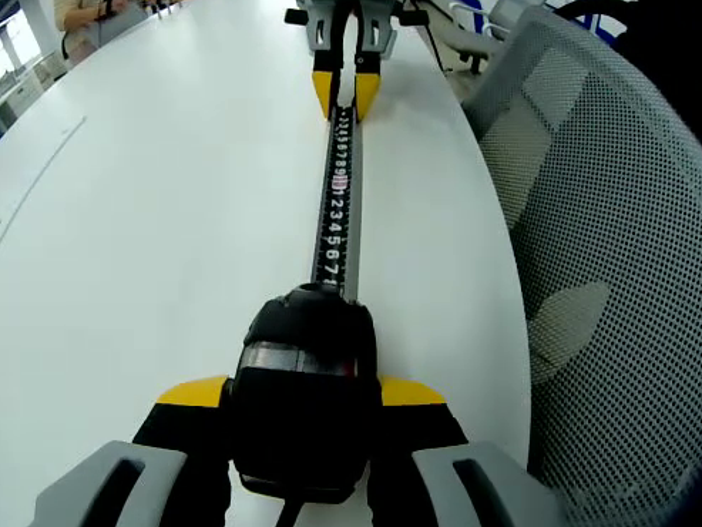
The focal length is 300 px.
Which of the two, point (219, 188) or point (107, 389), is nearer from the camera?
point (107, 389)

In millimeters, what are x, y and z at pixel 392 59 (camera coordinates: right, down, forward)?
(72, -297, 366)

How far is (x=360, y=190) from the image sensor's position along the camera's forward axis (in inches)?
9.13

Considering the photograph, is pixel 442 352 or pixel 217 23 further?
pixel 217 23

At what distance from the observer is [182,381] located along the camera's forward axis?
0.153 m

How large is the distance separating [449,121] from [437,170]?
0.281 ft

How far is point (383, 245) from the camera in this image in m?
0.209

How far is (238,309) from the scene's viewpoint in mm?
180

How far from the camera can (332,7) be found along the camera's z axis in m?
0.210

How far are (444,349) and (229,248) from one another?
161 mm

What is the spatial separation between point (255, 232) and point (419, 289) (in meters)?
0.122

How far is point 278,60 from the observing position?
363 millimetres

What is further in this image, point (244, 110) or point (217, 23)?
point (217, 23)

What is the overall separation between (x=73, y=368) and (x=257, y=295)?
163 mm

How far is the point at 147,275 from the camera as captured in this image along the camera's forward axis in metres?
0.186

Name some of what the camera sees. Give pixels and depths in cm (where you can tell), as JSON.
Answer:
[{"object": "blade", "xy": [339, 192], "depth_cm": 22.5}, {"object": "case", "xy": [301, 383]}, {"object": "grey mesh chair", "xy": [628, 251]}]

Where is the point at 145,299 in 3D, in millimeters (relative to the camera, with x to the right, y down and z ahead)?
(-144, 29, 177)

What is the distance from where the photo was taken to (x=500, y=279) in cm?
20.0
